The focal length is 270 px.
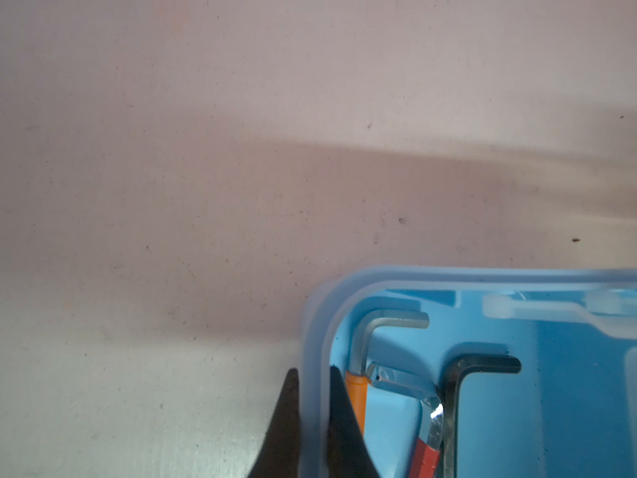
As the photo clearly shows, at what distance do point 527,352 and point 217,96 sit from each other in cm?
22.3

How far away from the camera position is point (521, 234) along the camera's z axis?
172 mm

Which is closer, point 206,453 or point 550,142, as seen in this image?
point 206,453

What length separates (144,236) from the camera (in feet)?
0.430

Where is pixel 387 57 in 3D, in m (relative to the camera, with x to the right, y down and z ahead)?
(0.042, -0.105, 0.166)

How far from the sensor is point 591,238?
18.2cm

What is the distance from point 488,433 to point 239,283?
15.9cm

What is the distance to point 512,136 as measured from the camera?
0.583 ft

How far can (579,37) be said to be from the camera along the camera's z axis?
0.197 m

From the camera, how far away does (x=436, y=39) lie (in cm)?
17.4

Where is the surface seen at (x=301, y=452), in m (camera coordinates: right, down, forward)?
(-0.004, 0.052, 0.070)

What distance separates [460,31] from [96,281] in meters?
0.254

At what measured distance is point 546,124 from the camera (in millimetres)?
184

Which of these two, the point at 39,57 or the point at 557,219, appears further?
the point at 557,219

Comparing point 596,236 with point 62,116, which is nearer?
point 62,116

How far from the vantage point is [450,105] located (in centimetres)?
17.1

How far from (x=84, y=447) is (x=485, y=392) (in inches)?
8.07
